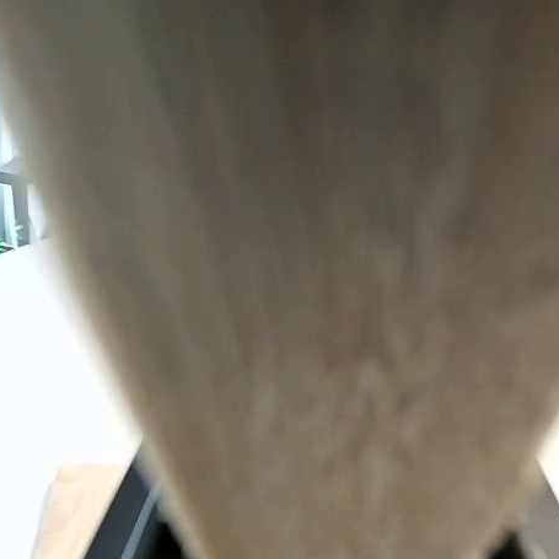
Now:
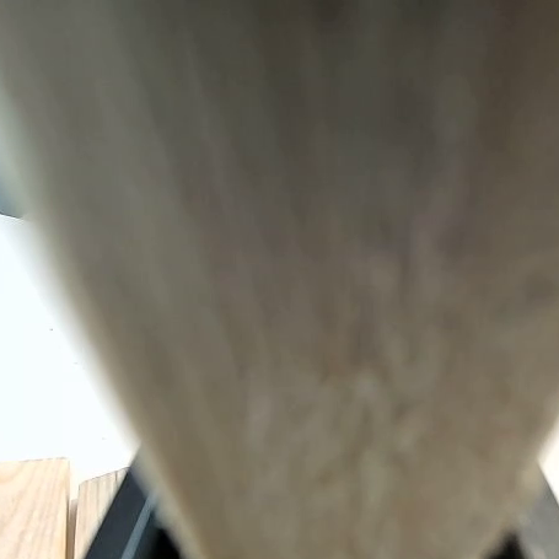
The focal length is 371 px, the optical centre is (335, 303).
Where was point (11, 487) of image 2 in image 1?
[74, 487]
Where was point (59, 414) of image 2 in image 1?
[115, 425]
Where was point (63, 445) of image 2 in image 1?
[117, 453]
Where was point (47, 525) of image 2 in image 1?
hidden
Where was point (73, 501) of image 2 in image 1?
hidden
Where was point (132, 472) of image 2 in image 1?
on the gripper
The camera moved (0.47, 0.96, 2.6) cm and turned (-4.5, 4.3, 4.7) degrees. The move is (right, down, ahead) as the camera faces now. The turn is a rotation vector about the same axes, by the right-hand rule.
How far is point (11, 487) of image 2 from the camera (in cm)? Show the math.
Same point in image 1: (74, 487)
Lens distortion: small
With the camera's turn undone = (74, 487) rotated by (4.5, -4.3, -4.7) degrees = (57, 483)
Parallax in x = 57 - 11 = 46 px
Pixels from centre = 57 - 335 = -278 px
Depth = (focal length * move right - pixels from centre * move ahead) / parallax = (371 * 0.47 - (-278) * 2.6) / 46 = (174.37 - (-722.8)) / 46 = 897.17 / 46 = 19.5 cm
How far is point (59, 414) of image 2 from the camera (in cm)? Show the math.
Same point in image 1: (115, 425)
Lens distortion: small
With the camera's turn undone = (115, 425) rotated by (4.5, -4.3, -4.7) degrees = (92, 417)
Parallax in x = 92 - 59 = 33 px
Pixels from centre = 92 - 335 = -243 px
Depth = (focal length * move right - pixels from centre * move ahead) / parallax = (371 * 0.47 - (-243) * 2.6) / 33 = (174.37 - (-631.8)) / 33 = 806.17 / 33 = 24.4 cm
